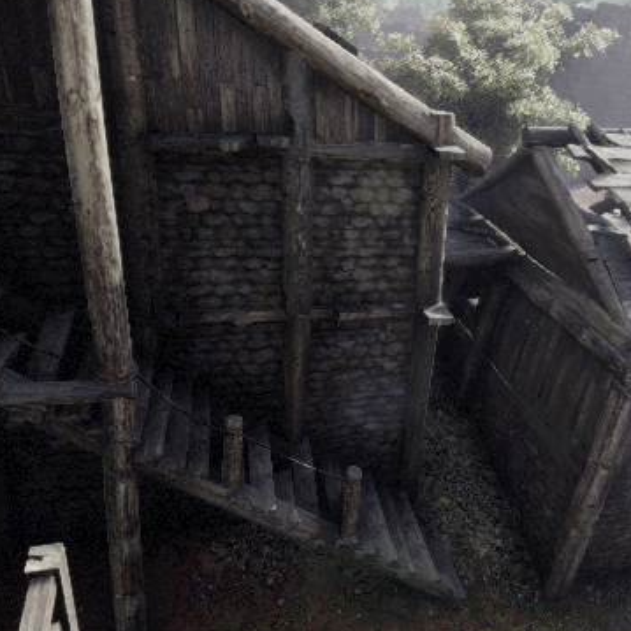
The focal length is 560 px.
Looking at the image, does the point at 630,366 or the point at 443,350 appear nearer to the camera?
the point at 630,366

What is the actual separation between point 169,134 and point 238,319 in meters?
3.18

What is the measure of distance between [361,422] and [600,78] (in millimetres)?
28305

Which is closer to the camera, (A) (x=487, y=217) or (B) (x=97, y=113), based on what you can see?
(B) (x=97, y=113)

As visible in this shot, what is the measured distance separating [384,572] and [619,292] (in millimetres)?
6620

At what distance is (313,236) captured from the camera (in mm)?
9550

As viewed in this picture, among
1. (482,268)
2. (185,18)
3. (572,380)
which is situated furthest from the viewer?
(482,268)

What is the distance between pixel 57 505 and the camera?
1115 centimetres

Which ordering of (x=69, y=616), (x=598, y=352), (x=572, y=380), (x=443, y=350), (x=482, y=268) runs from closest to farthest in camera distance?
(x=69, y=616) → (x=598, y=352) → (x=572, y=380) → (x=482, y=268) → (x=443, y=350)

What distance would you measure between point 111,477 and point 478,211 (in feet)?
37.6

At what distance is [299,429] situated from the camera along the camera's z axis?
11061 mm

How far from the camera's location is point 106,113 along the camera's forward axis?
27.1 ft

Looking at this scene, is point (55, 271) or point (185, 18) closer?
point (185, 18)

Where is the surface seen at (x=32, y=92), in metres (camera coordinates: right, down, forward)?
(-3.81, -3.08, 8.07)

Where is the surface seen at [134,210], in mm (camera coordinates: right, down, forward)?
(-2686, -1628, 8856)

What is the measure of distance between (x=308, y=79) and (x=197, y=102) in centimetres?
167

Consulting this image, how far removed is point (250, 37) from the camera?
8.13 m

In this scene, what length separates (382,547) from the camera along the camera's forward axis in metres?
10.3

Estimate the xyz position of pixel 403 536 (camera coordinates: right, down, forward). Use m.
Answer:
(1.75, 4.23, 10.93)

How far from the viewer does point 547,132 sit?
1171 centimetres

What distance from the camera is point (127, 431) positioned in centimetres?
805

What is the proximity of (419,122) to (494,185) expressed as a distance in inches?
244

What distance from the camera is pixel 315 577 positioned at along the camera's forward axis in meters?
11.2
